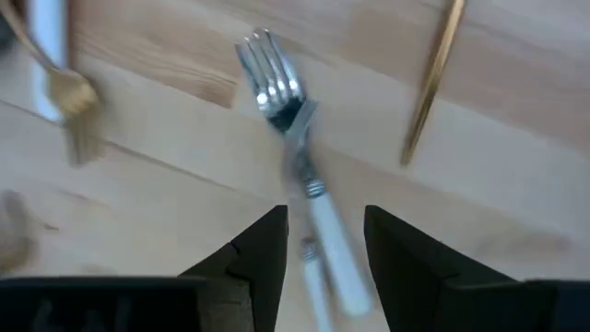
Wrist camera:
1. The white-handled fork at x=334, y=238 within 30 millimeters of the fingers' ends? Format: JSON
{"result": false}
